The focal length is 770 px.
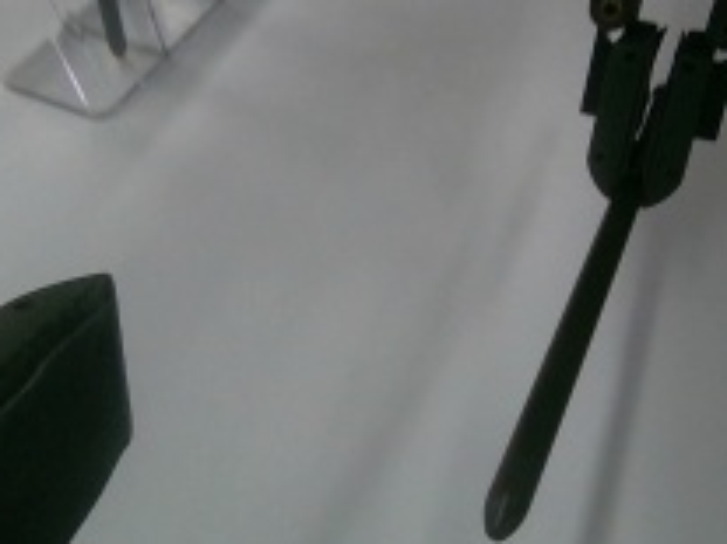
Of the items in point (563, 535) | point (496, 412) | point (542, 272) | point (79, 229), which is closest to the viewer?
point (563, 535)

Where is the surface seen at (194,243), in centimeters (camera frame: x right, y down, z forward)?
(-5.8, -1.0, 26.7)

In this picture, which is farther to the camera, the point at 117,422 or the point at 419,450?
the point at 419,450

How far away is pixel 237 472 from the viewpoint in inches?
8.64

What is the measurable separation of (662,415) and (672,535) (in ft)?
0.11

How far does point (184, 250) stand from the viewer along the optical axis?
0.872ft

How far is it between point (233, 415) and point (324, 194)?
0.09 meters

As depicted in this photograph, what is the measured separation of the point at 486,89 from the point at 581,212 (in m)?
0.07

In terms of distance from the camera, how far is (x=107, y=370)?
8.7cm

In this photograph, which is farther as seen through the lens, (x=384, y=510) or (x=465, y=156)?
(x=465, y=156)

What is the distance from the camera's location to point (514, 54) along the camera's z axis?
1.017 feet

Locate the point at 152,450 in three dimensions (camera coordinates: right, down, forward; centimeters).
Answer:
(-6.1, 5.2, 22.5)

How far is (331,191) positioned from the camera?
0.905ft

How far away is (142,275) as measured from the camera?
262 mm

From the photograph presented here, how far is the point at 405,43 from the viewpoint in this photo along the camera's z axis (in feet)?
1.04

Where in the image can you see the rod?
(567, 345)

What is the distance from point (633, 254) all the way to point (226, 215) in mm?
141

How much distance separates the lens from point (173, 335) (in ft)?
0.81
